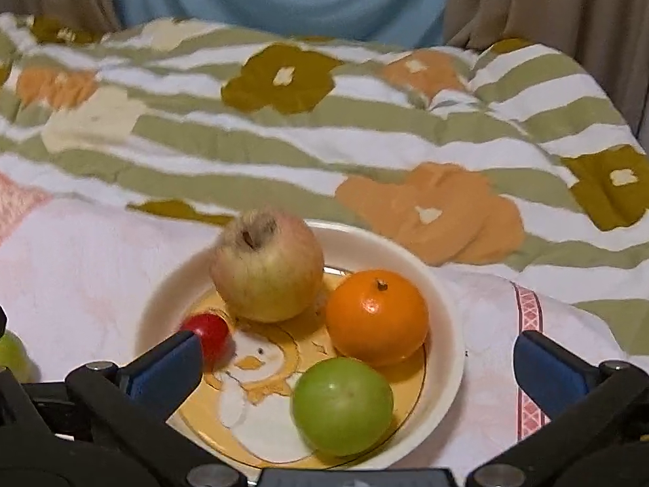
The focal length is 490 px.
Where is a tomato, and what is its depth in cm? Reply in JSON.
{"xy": [210, 326], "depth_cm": 28.2}
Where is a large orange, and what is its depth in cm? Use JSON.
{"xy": [374, 314], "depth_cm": 27.1}
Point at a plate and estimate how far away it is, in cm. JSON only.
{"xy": [250, 433], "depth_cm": 25.2}
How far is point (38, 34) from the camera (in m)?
1.20
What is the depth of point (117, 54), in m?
1.19
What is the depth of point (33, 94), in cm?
95.1
